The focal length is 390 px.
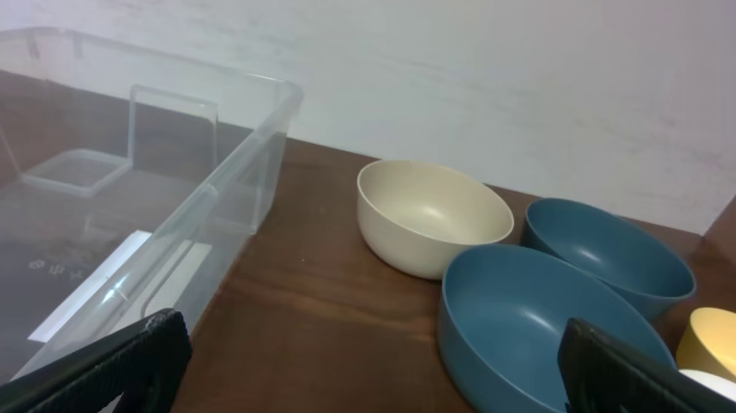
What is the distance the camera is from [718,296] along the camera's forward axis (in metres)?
0.48

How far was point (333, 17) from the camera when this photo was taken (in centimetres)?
50.7

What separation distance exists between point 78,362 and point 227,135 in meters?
0.37

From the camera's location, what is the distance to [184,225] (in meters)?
0.18

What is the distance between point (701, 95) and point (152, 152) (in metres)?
0.71

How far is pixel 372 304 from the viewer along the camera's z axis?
344 mm

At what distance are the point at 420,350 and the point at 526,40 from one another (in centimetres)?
42.3

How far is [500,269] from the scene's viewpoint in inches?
13.73

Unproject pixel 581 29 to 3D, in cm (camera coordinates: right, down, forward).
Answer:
(27.7, -22.9, 49.7)

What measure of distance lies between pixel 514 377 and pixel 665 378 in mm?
273

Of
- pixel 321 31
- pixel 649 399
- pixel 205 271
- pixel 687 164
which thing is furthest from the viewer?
pixel 687 164

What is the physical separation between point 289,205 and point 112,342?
383 millimetres

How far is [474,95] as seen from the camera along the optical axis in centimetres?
54.9

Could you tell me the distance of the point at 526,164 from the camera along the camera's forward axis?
1.955 feet

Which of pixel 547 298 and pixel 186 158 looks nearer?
pixel 547 298

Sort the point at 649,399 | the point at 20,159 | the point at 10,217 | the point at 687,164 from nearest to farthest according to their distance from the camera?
the point at 649,399 < the point at 10,217 < the point at 20,159 < the point at 687,164

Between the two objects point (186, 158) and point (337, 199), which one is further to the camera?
point (337, 199)

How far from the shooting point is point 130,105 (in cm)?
40.1

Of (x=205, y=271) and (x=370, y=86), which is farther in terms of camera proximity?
(x=370, y=86)

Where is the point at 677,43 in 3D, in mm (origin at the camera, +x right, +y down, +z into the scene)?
(402, -212, 498)

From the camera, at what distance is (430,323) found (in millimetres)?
339

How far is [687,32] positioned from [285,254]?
0.57 metres

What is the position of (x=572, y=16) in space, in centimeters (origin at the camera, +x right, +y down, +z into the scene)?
(26.1, -24.3, 49.1)
